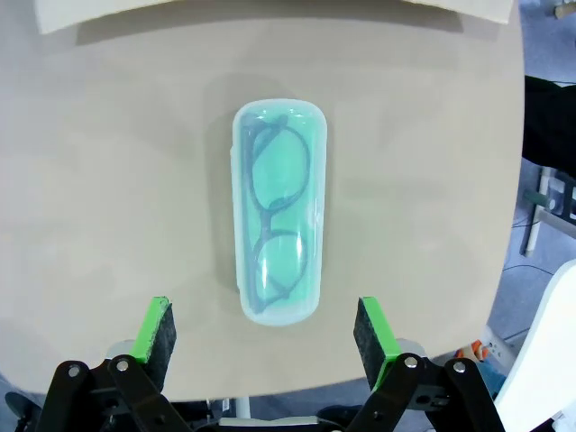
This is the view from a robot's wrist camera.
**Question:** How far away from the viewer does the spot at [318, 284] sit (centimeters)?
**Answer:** Looks like 25.1 cm.

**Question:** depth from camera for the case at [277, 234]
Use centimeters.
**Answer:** Close to 22.5 cm.

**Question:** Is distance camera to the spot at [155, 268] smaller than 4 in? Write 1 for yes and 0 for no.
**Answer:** 0

